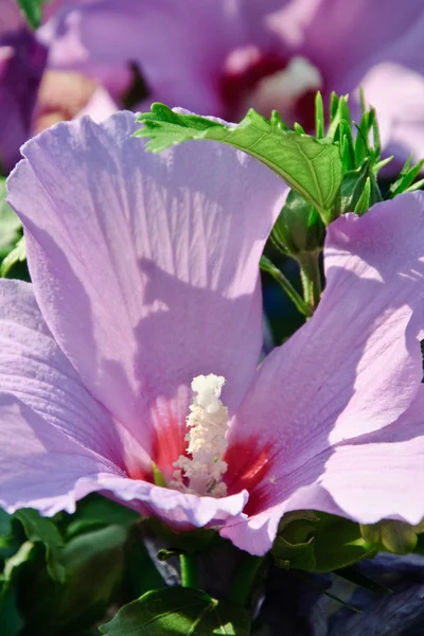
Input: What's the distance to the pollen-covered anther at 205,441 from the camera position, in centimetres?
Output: 25 cm
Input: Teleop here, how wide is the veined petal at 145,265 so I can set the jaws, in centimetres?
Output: 4 cm
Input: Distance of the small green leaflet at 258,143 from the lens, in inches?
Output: 9 in
